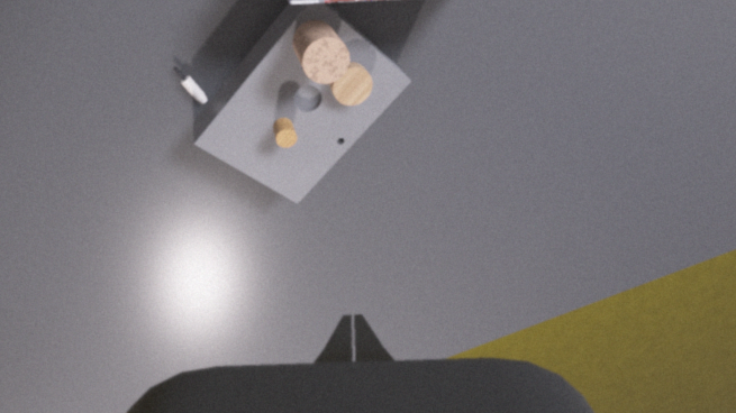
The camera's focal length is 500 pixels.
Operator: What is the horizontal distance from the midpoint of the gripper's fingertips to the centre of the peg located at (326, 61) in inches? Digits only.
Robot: 2.1
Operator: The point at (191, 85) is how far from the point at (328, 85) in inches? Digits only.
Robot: 5.0
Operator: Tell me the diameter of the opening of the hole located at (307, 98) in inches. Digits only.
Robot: 1.0
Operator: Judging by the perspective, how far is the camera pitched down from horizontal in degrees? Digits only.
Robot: 49
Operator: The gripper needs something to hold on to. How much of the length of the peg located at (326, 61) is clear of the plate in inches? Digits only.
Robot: 1.9
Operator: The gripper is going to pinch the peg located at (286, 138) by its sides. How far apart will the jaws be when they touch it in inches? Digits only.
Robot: 0.7
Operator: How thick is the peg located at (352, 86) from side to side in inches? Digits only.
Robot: 1.5
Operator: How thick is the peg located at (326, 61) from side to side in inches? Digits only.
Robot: 1.5
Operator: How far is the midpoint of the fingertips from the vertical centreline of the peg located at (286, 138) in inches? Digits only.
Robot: 3.7
